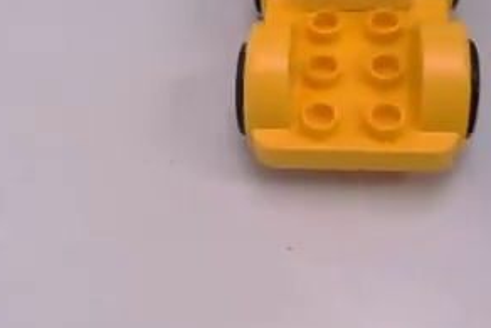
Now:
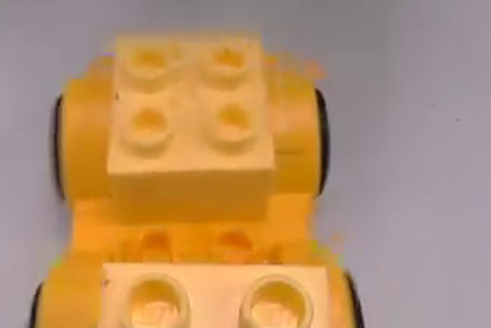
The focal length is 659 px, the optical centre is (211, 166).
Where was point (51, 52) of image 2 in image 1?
out of view
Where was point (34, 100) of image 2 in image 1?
out of view
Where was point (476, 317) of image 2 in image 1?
out of view
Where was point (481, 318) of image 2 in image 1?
out of view
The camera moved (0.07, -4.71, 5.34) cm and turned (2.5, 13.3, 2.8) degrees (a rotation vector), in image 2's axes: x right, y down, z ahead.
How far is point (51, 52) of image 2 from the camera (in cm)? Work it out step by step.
Match in image 1: out of view, so can't triangulate
Estimated depth ≈ 19.2 cm
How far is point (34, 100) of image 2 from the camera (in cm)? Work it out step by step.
Match in image 1: out of view, so can't triangulate
Estimated depth ≈ 18.2 cm
